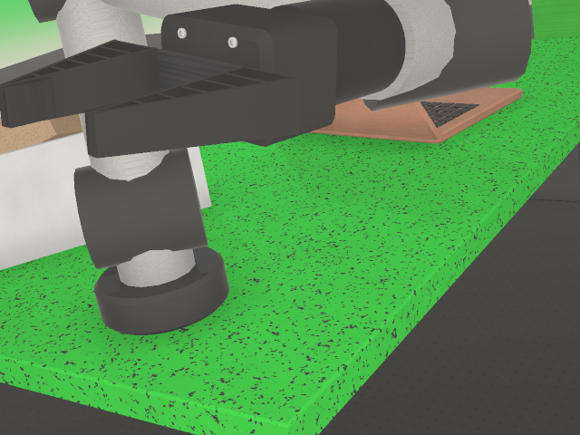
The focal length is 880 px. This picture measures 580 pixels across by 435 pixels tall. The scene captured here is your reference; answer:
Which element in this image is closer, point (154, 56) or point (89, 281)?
point (154, 56)

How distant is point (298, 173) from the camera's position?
3.473 ft

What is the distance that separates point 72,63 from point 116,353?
35.4cm

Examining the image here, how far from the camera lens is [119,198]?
2.303 feet

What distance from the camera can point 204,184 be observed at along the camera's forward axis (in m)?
0.992

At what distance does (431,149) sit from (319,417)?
0.523 metres

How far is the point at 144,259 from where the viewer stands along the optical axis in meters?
0.727

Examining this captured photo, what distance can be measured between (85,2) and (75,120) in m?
0.387

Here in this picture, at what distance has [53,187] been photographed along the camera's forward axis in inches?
36.47

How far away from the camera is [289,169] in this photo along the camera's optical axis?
3.546 ft

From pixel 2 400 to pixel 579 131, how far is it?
4.481 feet

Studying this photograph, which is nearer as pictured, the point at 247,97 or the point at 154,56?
the point at 247,97

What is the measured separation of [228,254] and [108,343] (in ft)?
0.580

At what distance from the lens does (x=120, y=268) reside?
0.743m

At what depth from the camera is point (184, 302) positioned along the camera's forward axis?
0.721m

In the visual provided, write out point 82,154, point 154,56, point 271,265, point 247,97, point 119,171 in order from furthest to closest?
point 82,154 > point 271,265 > point 119,171 > point 154,56 > point 247,97

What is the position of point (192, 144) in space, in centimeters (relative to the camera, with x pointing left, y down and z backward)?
(4.0, -3.0, -35.7)

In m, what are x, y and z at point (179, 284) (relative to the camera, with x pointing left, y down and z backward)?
(0.092, 0.055, -0.729)

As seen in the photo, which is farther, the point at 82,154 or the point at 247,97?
the point at 82,154

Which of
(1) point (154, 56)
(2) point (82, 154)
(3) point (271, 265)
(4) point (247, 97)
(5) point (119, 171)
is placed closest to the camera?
(4) point (247, 97)

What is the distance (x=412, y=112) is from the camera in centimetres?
104.1

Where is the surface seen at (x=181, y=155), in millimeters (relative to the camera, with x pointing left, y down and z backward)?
(89, -51, -722)

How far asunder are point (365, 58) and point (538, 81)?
86.5 cm
